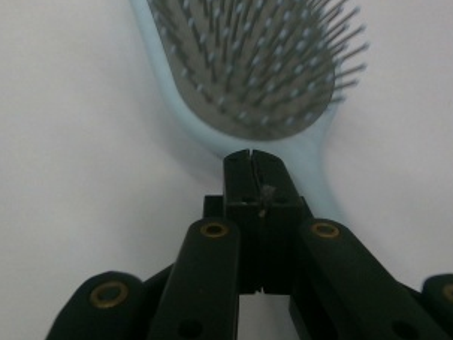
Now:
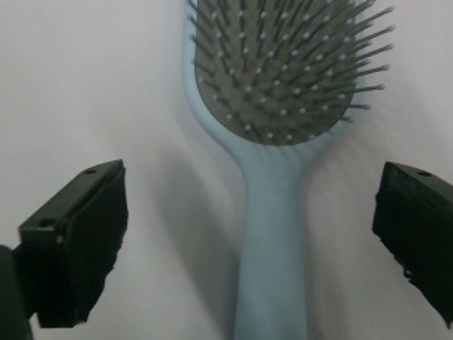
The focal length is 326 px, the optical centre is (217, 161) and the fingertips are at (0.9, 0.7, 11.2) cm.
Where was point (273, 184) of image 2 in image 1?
[300, 176]
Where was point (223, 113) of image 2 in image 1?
[223, 121]
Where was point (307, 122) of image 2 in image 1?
[307, 103]
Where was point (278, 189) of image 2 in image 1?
[305, 178]
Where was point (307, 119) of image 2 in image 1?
[306, 100]
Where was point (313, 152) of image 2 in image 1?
[320, 131]
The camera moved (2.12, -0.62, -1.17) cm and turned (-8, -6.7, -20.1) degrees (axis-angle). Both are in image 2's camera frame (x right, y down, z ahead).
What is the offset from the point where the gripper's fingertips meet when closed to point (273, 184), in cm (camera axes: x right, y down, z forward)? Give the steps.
Match in image 1: (300, 176)
Lens distortion: small
Without the rotation = (300, 176) rotated by (8, 6.7, 20.1) degrees = (338, 166)
Shift in x = 338 - 273 = 65 px
Pixels from centre = 338 - 217 = 121 px
Depth = (focal length * move right - pixels from centre * move ahead) / shift = (326 * 2.12 - 121 * (-1.17)) / 65 = (691.12 - (-141.57)) / 65 = 832.69 / 65 = 12.8 cm
Right of the camera = (x - centre x) * depth / focal length = (273 - 217) * 12.8 / 326 = 2.2 cm
Down from the camera = (y - centre y) * depth / focal length = (184 - 161) * 12.8 / 326 = 0.9 cm
Offset = (right, down, depth) - fingertips = (2.2, 0.9, 12.8) - (0.9, 0.7, 11.2) = (1.3, 0.2, 1.6) cm
Between the fingers? maybe
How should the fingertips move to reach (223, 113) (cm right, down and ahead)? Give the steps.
Match in image 1: (223, 121)
Lens distortion: small
Without the rotation = (223, 121) rotated by (8, 6.7, 20.1) degrees = (283, 85)
Shift in x = 283 - 223 = 60 px
Pixels from centre = 283 - 217 = 66 px
Depth = (focal length * move right - pixels from centre * move ahead) / shift = (326 * 2.12 - 66 * (-1.17)) / 60 = (691.12 - (-77.22)) / 60 = 768.34 / 60 = 12.8 cm
Right of the camera = (x - centre x) * depth / focal length = (223 - 217) * 12.8 / 326 = 0.2 cm
Down from the camera = (y - centre y) * depth / focal length = (113 - 161) * 12.8 / 326 = -1.9 cm
Offset = (right, down, depth) - fingertips = (0.2, -1.9, 12.8) - (0.9, 0.7, 11.2) = (-0.7, -2.6, 1.6) cm
Between the fingers? no
